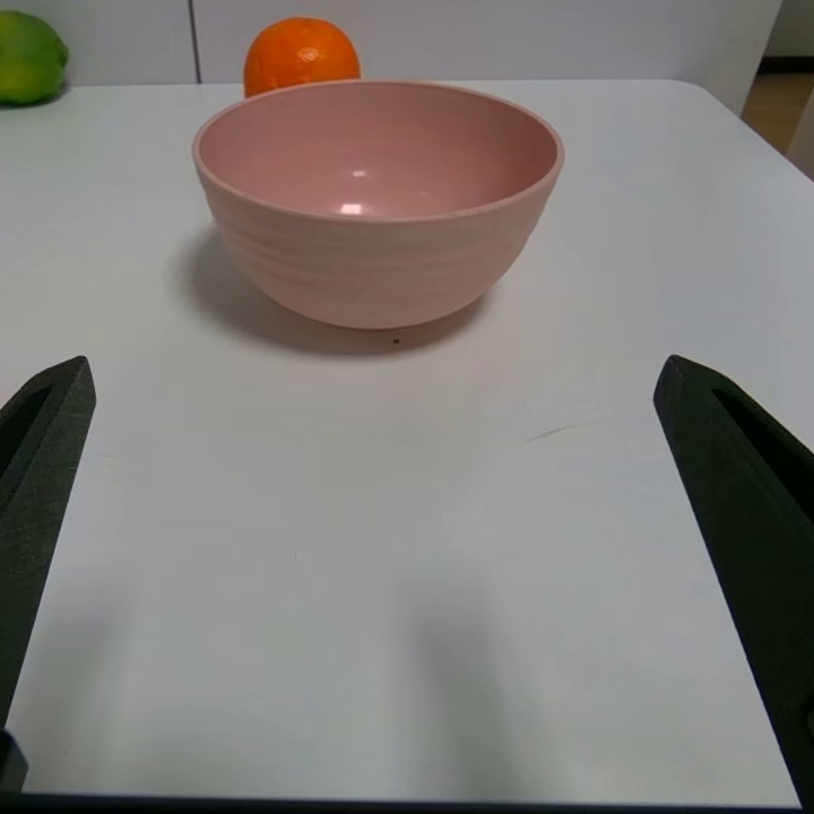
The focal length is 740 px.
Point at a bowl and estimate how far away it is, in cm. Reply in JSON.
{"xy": [380, 179], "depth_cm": 37.9}
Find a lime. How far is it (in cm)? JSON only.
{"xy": [3, 46], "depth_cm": 53.0}
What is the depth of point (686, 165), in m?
0.46
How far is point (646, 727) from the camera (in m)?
0.19
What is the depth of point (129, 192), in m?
0.44
